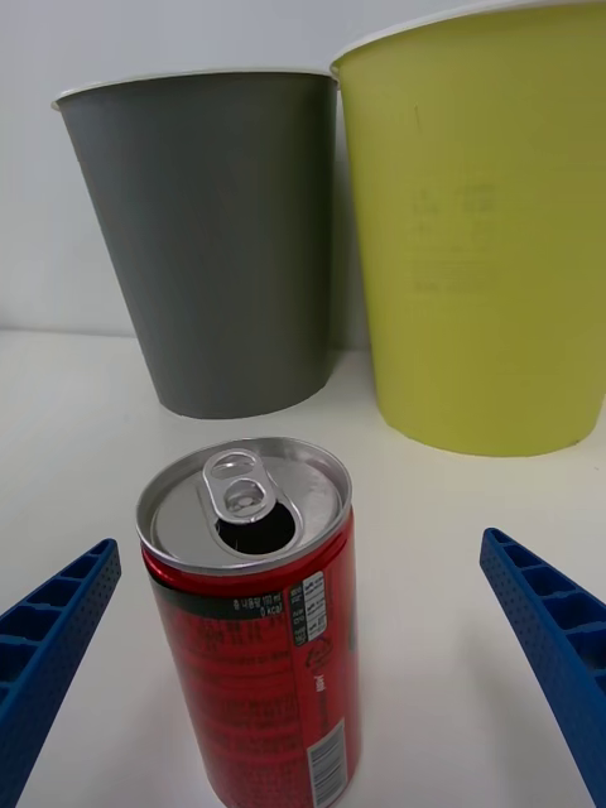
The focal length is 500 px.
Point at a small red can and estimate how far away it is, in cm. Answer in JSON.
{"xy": [258, 617], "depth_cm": 10.4}
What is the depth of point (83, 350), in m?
0.589
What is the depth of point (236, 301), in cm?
34.4
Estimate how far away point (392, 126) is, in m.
0.247
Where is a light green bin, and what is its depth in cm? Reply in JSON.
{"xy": [486, 240], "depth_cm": 24.8}
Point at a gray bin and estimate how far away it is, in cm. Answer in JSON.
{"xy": [213, 234], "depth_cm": 31.8}
